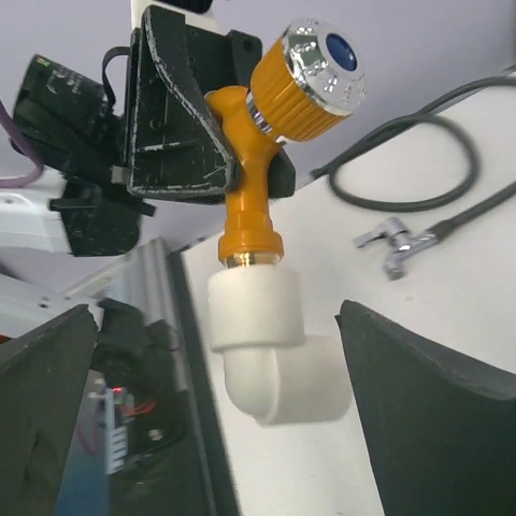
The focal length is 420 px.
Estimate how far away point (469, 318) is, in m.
0.452
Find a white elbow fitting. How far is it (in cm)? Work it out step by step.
Location: (286, 376)
Edge pixels: (259, 265), (292, 421)
Size in the image = sqrt((292 - 259)**2 + (421 - 265)**2) = 159 px
Physical size ~ 5.7 cm
Depth = focal length * physical size / size in the image = 420 * 5.7 / 159 = 15.1 cm
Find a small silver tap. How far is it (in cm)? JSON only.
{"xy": [403, 242], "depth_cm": 52.8}
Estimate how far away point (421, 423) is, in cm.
9.1
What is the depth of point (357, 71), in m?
0.145
